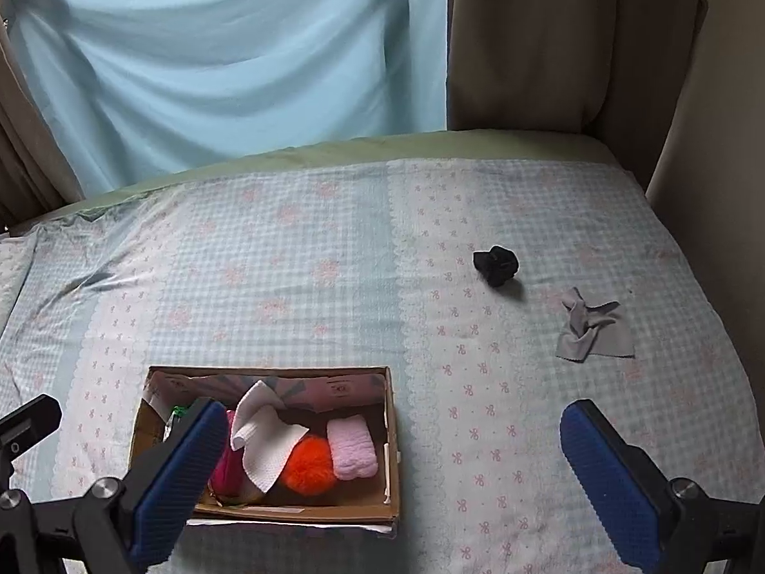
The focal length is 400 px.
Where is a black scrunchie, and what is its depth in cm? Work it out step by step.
Pixel: (496, 264)
Endpoints: (481, 274), (512, 251)
Size in pixels = √((512 - 481)² + (274 - 251)²) = 39 px
Real size ≈ 5.9 cm
Distance = focal length · real size / size in pixels = 400 · 5.9 / 39 = 60.5 cm
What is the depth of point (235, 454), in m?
0.40
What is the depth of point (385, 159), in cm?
79.0
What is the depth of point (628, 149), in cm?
82.5
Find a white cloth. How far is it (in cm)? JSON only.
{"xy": [265, 444], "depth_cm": 42.6}
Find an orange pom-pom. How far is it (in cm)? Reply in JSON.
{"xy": [310, 464], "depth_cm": 40.4}
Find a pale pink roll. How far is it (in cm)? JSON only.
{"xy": [352, 450], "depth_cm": 42.4}
